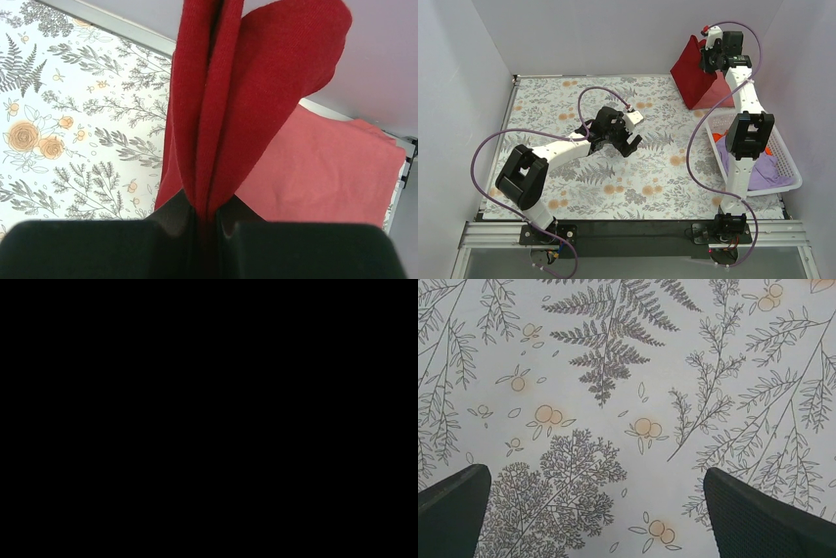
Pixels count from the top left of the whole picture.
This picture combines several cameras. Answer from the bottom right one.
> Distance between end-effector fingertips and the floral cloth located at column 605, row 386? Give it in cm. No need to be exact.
9 centimeters
